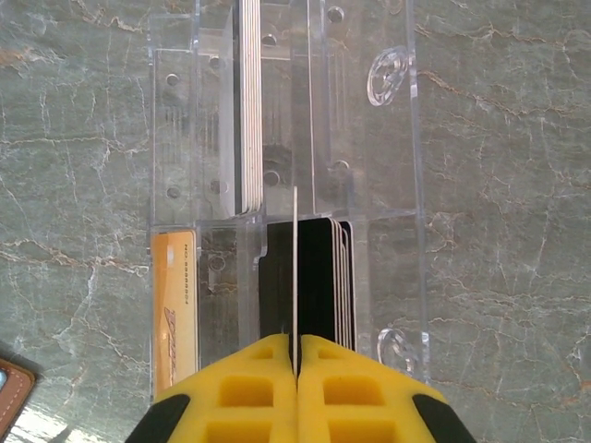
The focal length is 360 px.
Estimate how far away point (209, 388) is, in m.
0.066
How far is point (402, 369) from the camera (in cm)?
20.7
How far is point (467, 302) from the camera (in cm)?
21.6
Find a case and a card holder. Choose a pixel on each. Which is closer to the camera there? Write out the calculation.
Case: pixel (325, 91), depth ≈ 21.0 cm
Card holder: pixel (19, 380), depth ≈ 17.3 cm
Depths: 17.3 < 21.0
Closer to the camera: card holder
